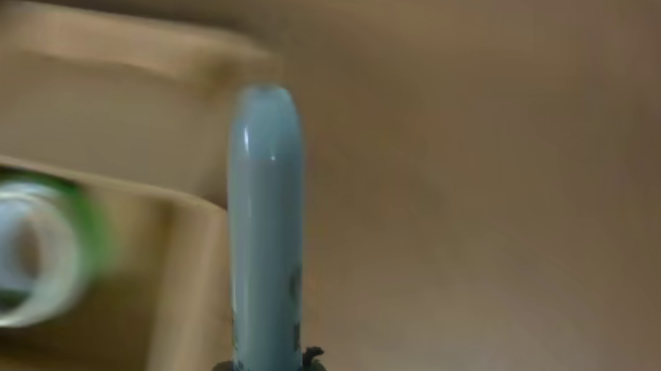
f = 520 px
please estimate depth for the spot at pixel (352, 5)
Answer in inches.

16.0in

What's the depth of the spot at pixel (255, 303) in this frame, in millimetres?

80mm

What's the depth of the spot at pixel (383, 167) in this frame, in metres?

0.392m

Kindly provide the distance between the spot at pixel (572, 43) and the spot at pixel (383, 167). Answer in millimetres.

164mm

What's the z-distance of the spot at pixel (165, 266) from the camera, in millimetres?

383mm

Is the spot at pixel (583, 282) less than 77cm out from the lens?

yes

